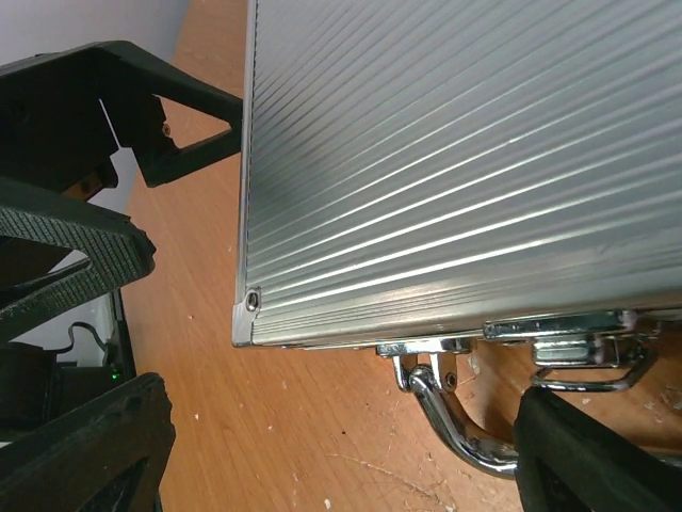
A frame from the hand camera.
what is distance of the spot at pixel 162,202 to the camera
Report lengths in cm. About 47.1 centimetres.
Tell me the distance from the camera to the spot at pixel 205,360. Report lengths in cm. About 31.5 centimetres.
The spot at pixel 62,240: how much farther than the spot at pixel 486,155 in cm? About 2.8 centimetres.
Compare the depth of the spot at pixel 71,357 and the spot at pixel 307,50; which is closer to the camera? The spot at pixel 307,50.
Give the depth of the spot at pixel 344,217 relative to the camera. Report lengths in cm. About 10.8 centimetres.
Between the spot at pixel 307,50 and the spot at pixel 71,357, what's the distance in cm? About 54.9 centimetres.
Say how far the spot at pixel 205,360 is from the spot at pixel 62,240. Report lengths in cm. About 22.8 centimetres.
